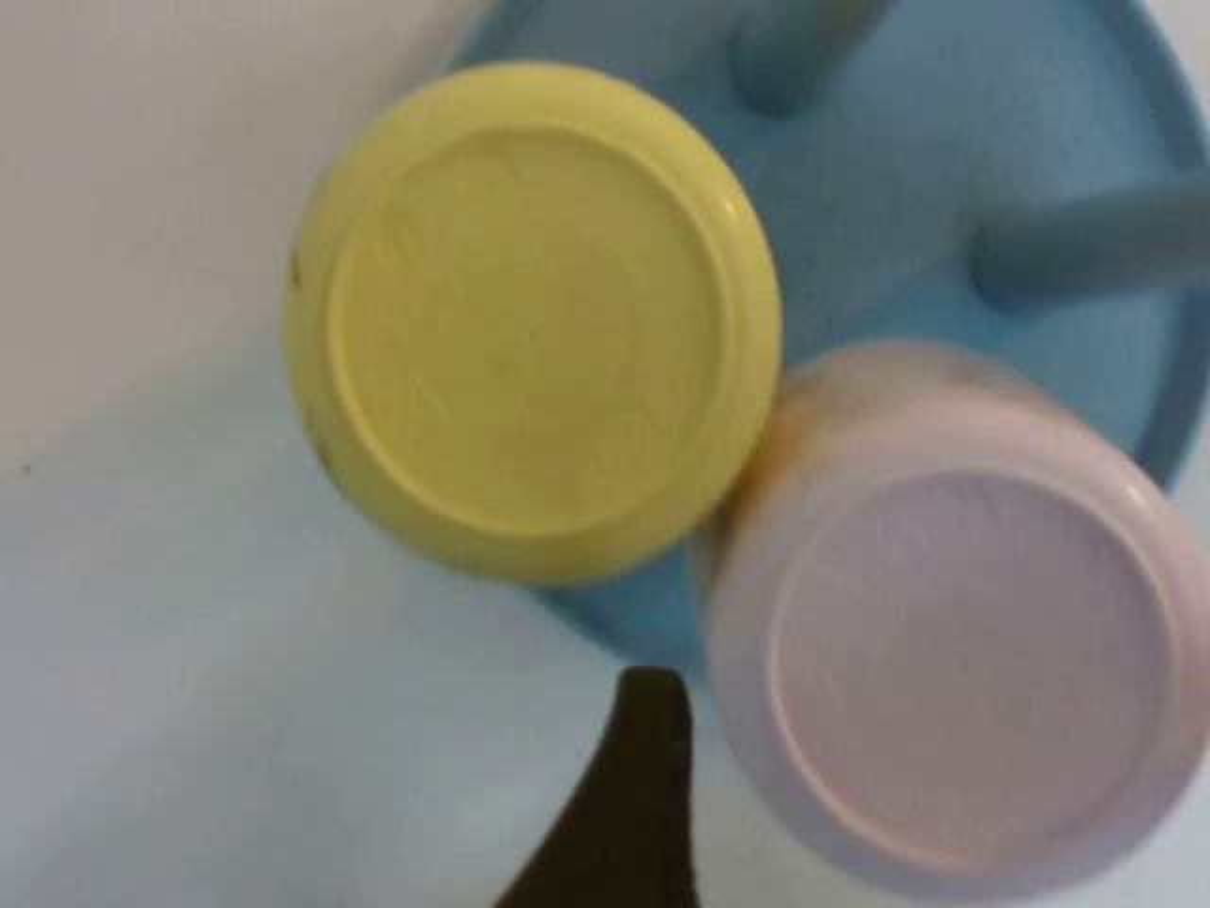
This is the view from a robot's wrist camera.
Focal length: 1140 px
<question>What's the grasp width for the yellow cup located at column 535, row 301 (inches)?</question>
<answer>Approximately 2.2 in.</answer>
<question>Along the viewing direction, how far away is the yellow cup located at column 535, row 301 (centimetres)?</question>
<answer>Roughly 12.3 cm.</answer>
